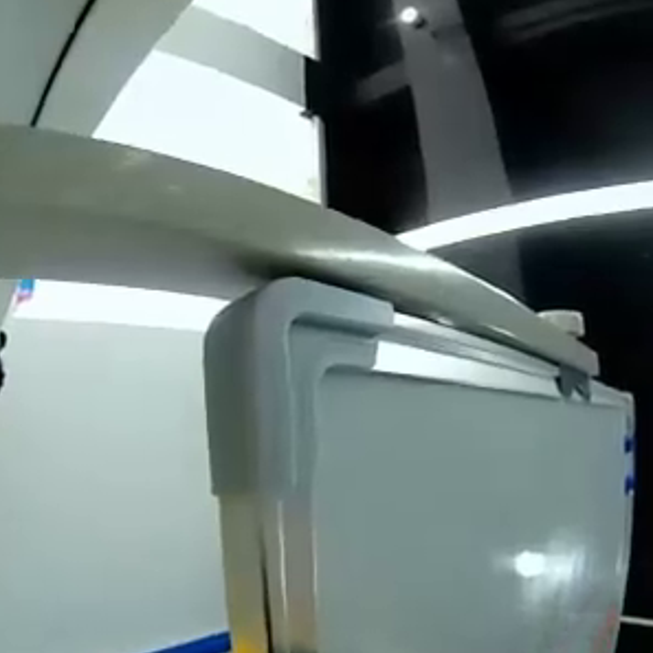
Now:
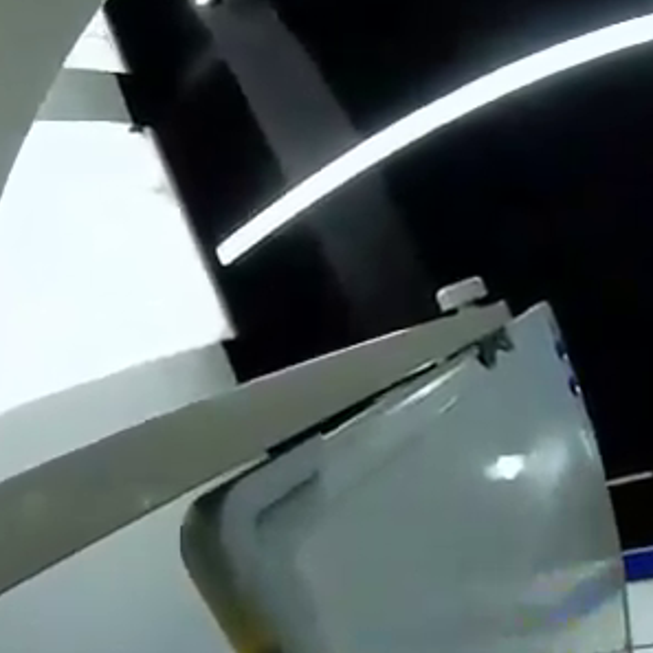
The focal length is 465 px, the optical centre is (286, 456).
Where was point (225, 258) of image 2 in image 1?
hidden
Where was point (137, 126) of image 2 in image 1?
[308, 112]
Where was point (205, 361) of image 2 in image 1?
hidden
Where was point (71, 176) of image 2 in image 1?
[230, 136]
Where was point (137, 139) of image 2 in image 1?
[305, 125]
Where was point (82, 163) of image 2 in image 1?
[244, 128]
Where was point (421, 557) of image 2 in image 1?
[443, 486]
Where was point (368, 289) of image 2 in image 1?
hidden
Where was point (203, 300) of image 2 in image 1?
hidden
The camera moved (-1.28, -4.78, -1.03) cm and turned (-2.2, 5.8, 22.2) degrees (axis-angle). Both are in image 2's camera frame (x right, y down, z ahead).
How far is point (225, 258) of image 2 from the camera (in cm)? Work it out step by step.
Same point in image 1: hidden, so can't triangulate
Estimated depth: about 246.9 cm
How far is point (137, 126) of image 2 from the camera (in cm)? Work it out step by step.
Same point in image 1: (308, 112)
Lens distortion: too large to triangulate
Estimated depth: about 243.7 cm
